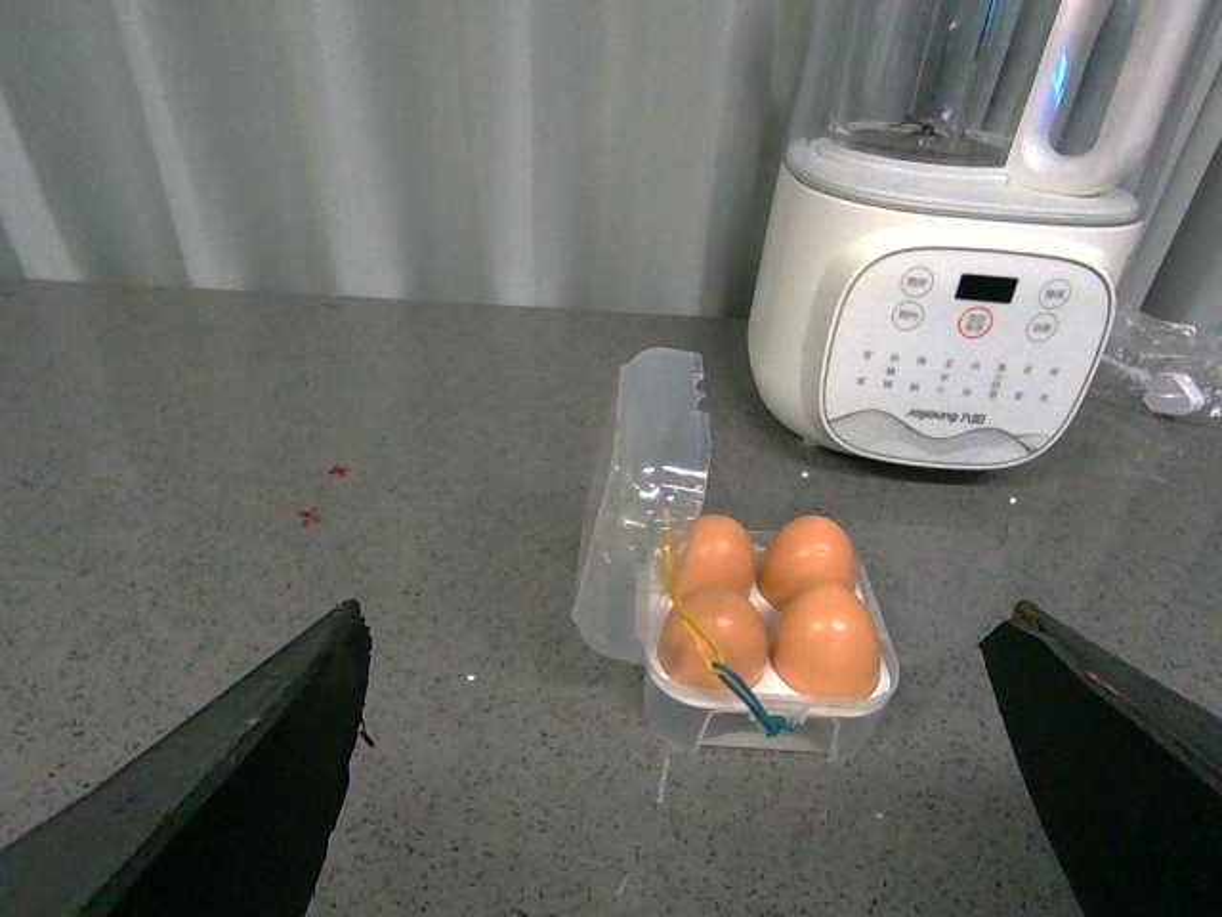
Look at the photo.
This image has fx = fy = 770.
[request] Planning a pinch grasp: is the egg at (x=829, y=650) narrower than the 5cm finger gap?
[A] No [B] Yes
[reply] B
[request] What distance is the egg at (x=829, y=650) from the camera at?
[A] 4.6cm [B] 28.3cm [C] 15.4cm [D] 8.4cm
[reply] B
